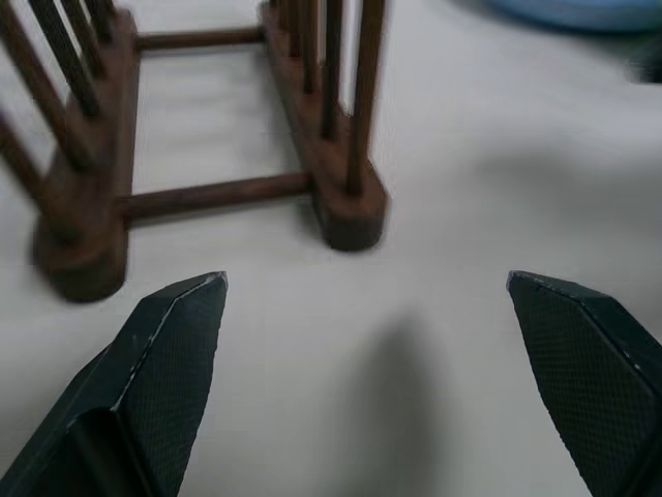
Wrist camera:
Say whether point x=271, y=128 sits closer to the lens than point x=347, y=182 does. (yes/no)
no
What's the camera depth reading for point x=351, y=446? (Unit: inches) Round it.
about 4 inches
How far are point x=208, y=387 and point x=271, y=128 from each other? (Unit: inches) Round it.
about 6 inches
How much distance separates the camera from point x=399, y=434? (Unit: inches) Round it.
about 5 inches
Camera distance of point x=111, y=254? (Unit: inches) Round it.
about 5 inches
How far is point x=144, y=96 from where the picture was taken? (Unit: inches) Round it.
about 9 inches
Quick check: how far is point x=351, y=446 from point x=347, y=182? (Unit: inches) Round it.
about 4 inches
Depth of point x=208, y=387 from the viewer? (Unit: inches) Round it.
about 3 inches
